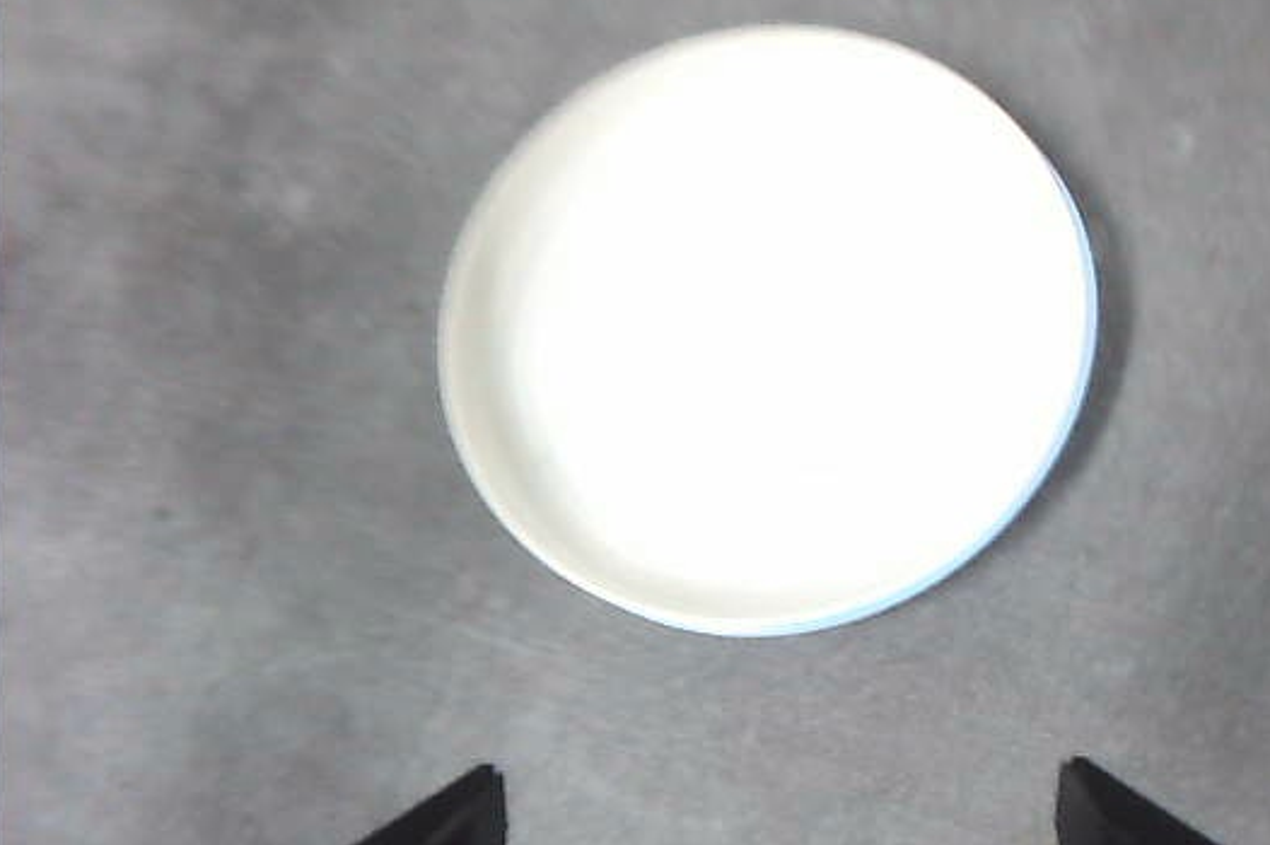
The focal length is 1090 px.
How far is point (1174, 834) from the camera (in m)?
0.102
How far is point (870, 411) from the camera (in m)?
0.350
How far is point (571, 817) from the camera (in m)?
0.342
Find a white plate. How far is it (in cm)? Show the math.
Location: (769, 312)
Endpoints: (540, 556), (993, 104)
Apparent size = sqrt((993 - 540)^2 + (556 - 104)^2) = 640 px
True size: about 20.3 cm
Distance = focal length * true size / apparent size = 1090 * 20.3 / 640 = 34.6 cm
